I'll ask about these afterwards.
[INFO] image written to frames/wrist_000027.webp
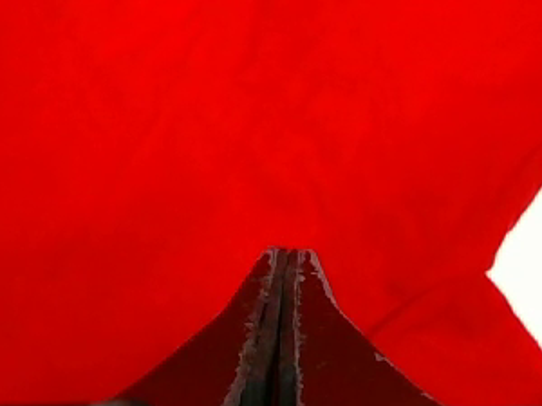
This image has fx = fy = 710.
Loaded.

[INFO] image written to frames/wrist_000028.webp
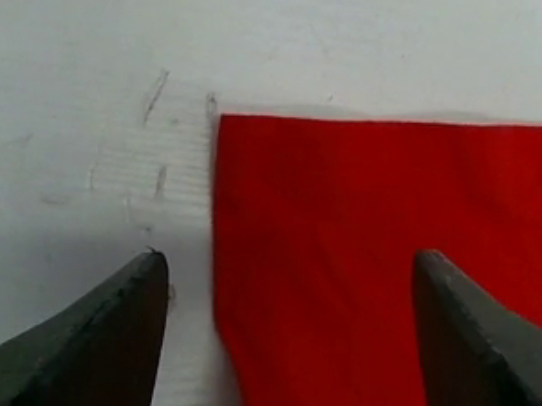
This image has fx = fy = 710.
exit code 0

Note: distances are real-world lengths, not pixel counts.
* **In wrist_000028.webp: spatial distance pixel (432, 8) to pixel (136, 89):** 9 centimetres
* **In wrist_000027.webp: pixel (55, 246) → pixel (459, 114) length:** 14 centimetres
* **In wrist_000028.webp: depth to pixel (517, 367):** 9 centimetres
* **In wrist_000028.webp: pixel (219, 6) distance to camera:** 19 centimetres
